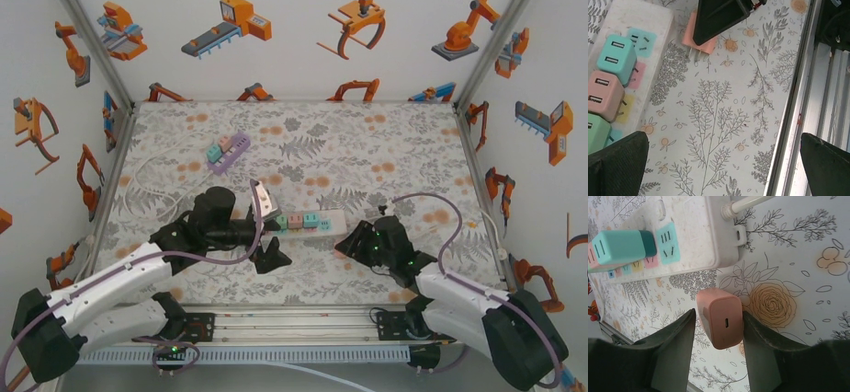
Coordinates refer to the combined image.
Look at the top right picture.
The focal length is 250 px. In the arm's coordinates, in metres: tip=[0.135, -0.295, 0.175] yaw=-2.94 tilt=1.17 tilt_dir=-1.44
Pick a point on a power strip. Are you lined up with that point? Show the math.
Power strip: pixel (657, 23)
Going straight down, the gripper lands at: (700, 160)
Error right in the picture ≈ -0.063 m
Error up in the picture ≈ 0.165 m
Picture right, in the arm's axes = (cos(yaw), sin(yaw)) = (cos(-2.94), sin(-2.94)) = (-0.980, -0.200)
Picture up, in the arm's axes = (-sin(yaw), cos(yaw)) = (0.200, -0.980)
Move = error right × picture right + error up × picture up = -0.063 × (-0.980, -0.200) + 0.165 × (0.200, -0.980) = (0.095, -0.149) m
New position = tip + move = (0.135, -0.295) + (0.095, -0.149) = (0.230, -0.444) m
Distance to move = √(0.095² + (-0.149)²) = 0.177 m
Lined up (within 0.02 m)? 0.177 ≥ 0.02, so no
